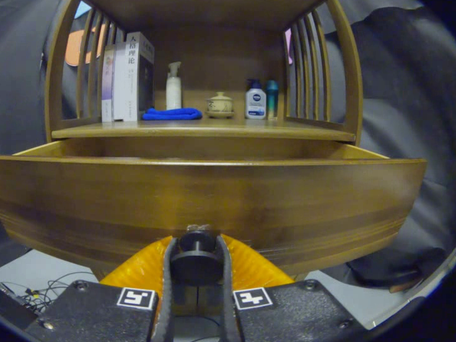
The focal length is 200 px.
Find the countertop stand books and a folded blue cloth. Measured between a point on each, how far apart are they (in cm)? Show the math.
Countertop stand books: pixel (126, 80), depth ≈ 43.3 cm
Folded blue cloth: pixel (172, 114), depth ≈ 47.4 cm
Difference in the image plane ≈ 14.8 cm
Depth difference = 47.4 - 43.3 = 4.1 cm
Total distance = sqrt(difference in the image plane^2 + depth difference^2) = sqrt(14.8^2 + 4.1^2) = 15.4 cm
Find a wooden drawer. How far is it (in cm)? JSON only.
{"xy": [201, 199], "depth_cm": 14.4}
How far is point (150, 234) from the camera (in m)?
0.151
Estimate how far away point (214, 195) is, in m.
0.143
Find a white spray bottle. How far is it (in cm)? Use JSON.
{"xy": [174, 87], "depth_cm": 54.5}
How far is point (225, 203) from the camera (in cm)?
14.5
